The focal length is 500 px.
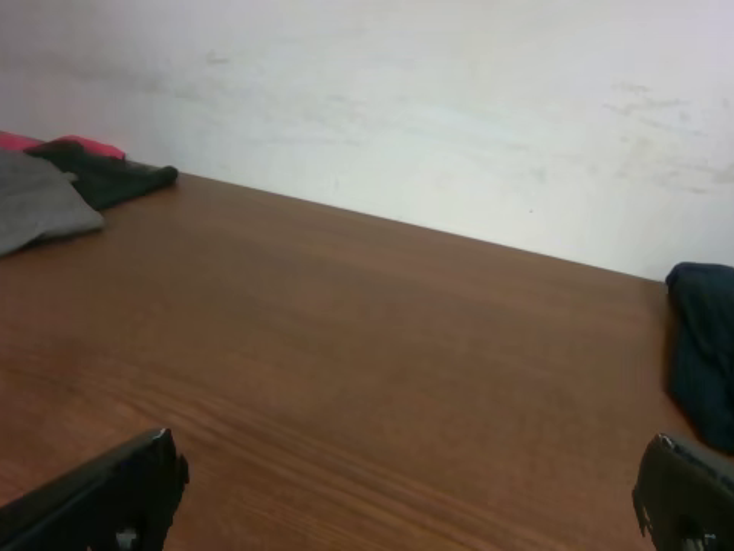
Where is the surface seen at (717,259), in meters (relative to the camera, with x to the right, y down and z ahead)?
(0.393, -0.018, 0.520)

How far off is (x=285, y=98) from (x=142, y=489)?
0.649 m

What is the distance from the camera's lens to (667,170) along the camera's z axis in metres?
0.507

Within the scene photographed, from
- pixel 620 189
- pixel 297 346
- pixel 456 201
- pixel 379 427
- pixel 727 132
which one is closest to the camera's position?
pixel 379 427

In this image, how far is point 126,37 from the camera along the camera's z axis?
74.1cm

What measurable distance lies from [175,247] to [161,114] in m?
0.309

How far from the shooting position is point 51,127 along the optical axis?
0.892m

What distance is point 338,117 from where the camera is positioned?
649 millimetres

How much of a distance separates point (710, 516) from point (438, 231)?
1.925ft

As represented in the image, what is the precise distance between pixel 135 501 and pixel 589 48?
0.561m

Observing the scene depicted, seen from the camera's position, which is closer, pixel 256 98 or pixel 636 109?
pixel 636 109

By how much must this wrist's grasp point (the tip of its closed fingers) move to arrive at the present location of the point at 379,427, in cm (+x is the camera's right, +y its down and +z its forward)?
(0.2, 7.0, 24.8)

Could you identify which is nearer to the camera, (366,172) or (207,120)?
(366,172)

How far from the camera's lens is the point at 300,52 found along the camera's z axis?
0.634m

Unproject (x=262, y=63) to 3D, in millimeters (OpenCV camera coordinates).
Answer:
(-136, -279, 664)

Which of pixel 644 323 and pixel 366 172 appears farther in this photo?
pixel 366 172

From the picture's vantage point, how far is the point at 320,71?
0.633m

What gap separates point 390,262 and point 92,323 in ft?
0.963

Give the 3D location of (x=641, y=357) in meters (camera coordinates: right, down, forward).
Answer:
(0.246, 0.074, 0.423)

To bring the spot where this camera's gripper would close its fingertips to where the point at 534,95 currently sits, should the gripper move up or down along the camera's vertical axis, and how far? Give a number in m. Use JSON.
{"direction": "up", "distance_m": 0.234}

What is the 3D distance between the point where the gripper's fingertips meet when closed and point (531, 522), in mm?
230

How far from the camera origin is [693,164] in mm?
494

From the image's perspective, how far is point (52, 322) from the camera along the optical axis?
43.6 cm

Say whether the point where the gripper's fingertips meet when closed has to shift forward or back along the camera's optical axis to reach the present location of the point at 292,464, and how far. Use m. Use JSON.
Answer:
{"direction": "forward", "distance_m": 0.219}

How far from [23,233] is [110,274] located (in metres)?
0.119

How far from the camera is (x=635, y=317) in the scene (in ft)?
1.587

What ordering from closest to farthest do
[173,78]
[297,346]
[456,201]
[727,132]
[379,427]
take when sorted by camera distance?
[379,427]
[297,346]
[727,132]
[456,201]
[173,78]
